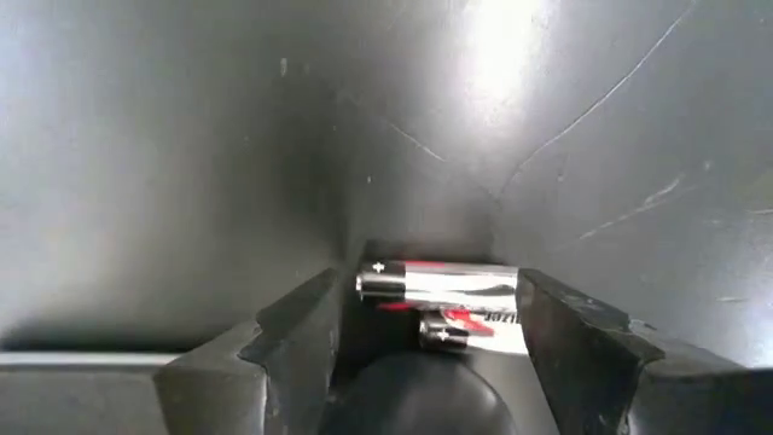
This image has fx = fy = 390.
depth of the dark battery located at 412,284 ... 13 centimetres.
